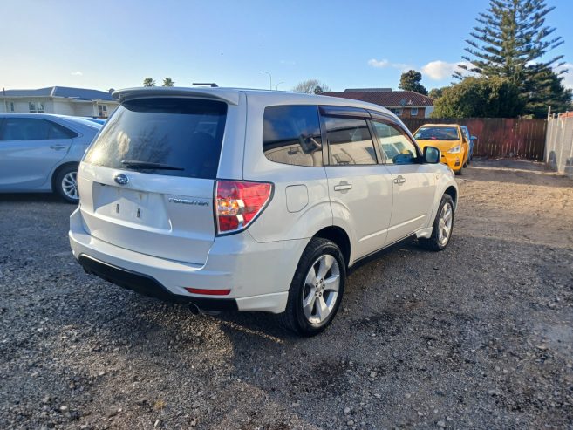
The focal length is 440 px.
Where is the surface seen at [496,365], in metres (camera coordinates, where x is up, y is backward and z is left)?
(-1.07, -3.14, -1.50)

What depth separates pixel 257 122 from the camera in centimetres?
299

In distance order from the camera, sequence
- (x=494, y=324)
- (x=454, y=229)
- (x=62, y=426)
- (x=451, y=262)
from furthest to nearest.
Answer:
(x=454, y=229)
(x=451, y=262)
(x=494, y=324)
(x=62, y=426)

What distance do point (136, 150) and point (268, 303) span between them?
1431 millimetres

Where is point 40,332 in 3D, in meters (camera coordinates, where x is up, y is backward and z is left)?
(-0.92, -3.42, 1.92)

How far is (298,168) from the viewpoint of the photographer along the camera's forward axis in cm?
319

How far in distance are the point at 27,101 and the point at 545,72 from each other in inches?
2008

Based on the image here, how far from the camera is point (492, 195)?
10695mm

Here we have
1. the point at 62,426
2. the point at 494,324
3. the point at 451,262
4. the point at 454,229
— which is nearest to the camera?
the point at 62,426

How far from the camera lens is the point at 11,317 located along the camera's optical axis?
11.9 ft

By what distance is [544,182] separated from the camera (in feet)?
44.1

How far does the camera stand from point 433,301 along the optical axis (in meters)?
4.23

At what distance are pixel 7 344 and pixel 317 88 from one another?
61520 mm

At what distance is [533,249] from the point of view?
597 cm

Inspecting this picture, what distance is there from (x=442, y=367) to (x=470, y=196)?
27.1 feet

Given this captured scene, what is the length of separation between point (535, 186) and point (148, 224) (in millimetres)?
12662

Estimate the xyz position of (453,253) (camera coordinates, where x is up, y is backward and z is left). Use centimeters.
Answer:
(-50, -577, -219)

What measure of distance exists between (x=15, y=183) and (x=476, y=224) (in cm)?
812

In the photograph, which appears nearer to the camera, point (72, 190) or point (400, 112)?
point (72, 190)

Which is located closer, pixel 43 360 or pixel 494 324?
pixel 43 360

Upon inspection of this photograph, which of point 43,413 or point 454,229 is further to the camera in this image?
point 454,229

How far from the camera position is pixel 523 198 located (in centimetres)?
1042

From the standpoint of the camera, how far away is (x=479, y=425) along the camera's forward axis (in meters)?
2.54
